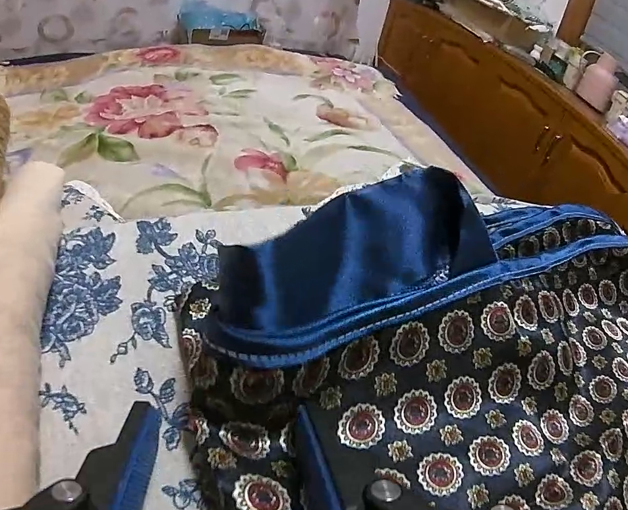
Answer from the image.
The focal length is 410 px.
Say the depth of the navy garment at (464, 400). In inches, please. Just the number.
5.4
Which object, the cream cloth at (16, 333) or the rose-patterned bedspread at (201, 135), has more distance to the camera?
rose-patterned bedspread
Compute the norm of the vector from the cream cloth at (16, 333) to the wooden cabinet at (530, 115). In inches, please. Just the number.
62.7
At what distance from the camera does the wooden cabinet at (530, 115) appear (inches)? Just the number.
50.6
